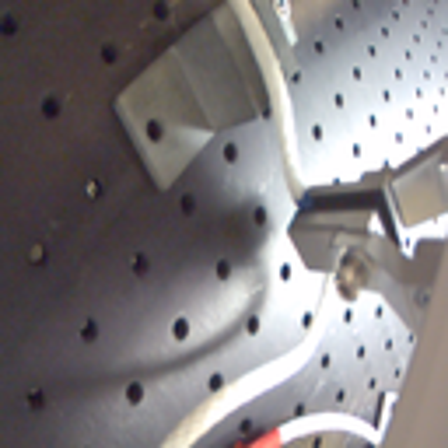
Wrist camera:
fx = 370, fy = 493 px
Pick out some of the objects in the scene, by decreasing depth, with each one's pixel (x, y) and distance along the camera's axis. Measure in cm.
gray metal bracket: [208, 82], 12.4 cm
metal bolt: [36, 253], 11.5 cm
white cable: [260, 43], 10.9 cm

